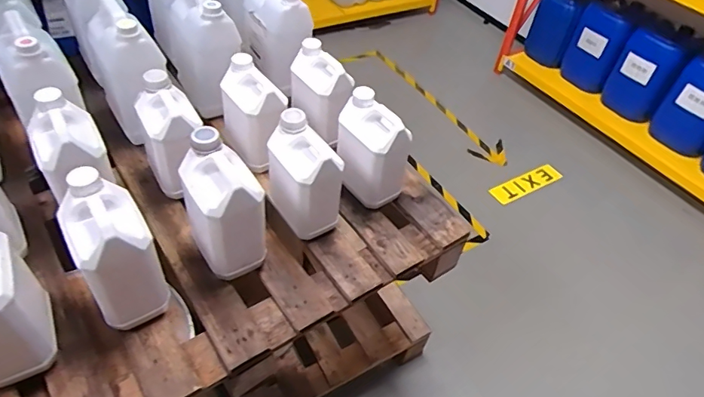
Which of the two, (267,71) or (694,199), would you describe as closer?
(267,71)

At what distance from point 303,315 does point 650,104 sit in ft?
7.53

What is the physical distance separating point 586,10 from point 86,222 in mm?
2617

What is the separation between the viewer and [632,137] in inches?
100.44

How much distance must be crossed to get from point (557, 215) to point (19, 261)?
85.01 inches

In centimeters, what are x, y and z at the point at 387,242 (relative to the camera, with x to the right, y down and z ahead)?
(7.7, 9.6, 105.4)

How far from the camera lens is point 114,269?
0.75 meters

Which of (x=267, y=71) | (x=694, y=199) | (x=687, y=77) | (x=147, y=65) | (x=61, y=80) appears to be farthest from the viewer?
(x=694, y=199)

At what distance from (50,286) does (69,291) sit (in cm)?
5.6

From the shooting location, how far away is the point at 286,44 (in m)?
1.32

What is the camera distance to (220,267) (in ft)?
2.99

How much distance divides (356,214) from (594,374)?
0.93 m

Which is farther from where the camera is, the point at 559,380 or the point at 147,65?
the point at 559,380

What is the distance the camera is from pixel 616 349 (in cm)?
148.1

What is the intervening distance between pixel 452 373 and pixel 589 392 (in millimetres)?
398

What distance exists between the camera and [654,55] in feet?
7.66

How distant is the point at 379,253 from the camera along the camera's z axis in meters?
1.03

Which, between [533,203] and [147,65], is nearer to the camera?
[147,65]

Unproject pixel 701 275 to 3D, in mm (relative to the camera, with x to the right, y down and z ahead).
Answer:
(1462, 323, 2017)

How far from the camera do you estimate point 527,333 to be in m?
1.52

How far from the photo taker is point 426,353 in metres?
1.64

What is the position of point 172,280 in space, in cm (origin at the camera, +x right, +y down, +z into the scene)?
(-35.4, 16.2, 95.2)

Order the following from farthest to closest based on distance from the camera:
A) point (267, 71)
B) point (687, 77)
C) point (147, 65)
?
point (687, 77)
point (267, 71)
point (147, 65)
